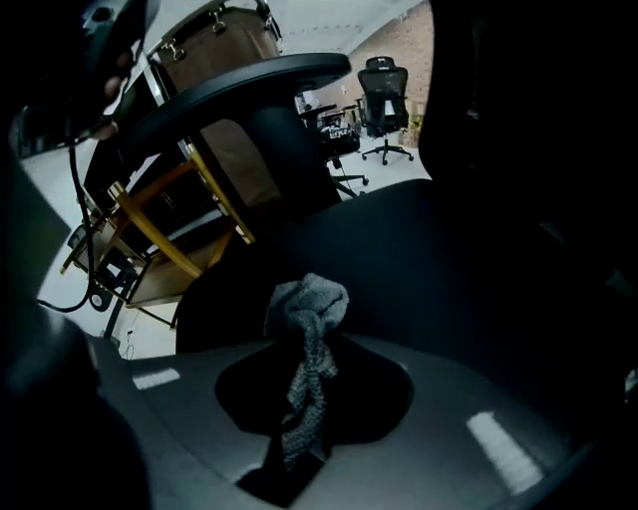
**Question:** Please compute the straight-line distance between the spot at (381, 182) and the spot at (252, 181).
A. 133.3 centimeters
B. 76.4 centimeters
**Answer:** A

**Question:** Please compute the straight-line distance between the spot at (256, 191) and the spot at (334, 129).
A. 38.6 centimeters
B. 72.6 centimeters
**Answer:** B

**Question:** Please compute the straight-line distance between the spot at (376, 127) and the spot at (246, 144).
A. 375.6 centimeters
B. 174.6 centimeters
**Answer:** B

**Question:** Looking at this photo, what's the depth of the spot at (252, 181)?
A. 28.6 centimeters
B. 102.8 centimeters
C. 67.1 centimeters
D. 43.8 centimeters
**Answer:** D

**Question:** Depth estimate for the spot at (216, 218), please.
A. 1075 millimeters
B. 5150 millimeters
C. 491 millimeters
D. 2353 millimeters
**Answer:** C

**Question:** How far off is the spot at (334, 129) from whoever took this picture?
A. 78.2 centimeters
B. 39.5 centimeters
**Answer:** A

